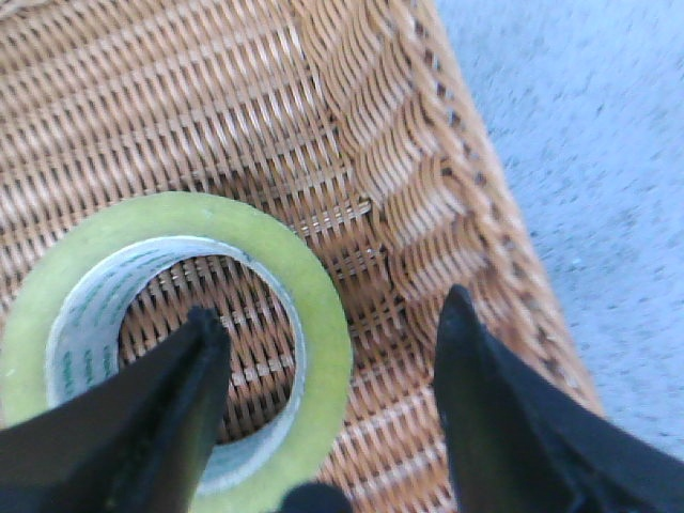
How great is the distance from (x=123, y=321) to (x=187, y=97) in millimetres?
101

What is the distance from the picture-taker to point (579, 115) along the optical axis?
247 mm

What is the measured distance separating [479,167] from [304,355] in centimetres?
8.5

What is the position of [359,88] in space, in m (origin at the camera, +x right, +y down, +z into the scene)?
(0.007, -0.058, 0.209)

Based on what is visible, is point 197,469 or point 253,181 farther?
point 253,181

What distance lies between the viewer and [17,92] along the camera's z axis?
0.24 meters

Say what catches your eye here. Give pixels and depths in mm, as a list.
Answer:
- basket floor (214, 117): 233 mm
- tape (321, 320): 171 mm

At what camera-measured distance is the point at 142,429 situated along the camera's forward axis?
78 millimetres

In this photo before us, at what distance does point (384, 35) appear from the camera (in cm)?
18.8

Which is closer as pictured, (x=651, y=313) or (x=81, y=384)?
(x=81, y=384)

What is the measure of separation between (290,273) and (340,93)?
0.289 ft

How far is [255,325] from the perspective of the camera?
0.722 feet

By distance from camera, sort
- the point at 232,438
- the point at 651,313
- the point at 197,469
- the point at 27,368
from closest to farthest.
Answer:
1. the point at 197,469
2. the point at 27,368
3. the point at 232,438
4. the point at 651,313

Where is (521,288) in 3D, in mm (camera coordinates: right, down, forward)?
(58, 18, 171)

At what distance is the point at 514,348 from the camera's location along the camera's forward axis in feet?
0.58

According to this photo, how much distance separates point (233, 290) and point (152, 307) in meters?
0.03

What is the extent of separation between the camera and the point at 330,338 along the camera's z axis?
0.561 ft

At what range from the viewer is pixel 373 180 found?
0.21m
